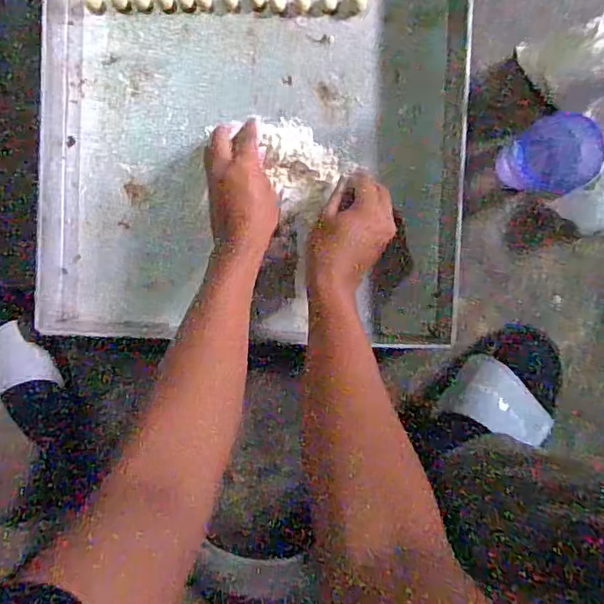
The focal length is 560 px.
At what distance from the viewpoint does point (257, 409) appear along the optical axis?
495 millimetres

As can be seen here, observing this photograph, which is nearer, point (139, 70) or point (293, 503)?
point (293, 503)

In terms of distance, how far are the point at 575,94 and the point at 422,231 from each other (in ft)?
0.669

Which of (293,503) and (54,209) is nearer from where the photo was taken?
(293,503)

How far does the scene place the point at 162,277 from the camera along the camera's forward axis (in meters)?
0.666

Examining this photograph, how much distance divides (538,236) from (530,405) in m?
0.185

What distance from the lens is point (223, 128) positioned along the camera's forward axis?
1.952 feet

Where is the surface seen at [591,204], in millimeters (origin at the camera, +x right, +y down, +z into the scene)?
(302, -104, 614)

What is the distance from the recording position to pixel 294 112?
0.641 m

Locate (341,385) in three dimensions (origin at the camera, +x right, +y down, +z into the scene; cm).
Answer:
(3.3, 7.1, 49.7)

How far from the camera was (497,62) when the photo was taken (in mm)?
624

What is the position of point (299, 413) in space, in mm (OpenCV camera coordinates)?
(-3, 94, 493)

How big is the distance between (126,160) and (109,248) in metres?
0.106

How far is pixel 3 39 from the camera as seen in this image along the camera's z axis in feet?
2.049

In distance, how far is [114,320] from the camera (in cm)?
66.0

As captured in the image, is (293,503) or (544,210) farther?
(544,210)

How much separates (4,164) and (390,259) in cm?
47.4

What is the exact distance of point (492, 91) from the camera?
623mm

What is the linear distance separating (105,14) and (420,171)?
40.7 centimetres

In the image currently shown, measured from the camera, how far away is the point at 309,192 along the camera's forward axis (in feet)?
2.115

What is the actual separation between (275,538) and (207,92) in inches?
18.71
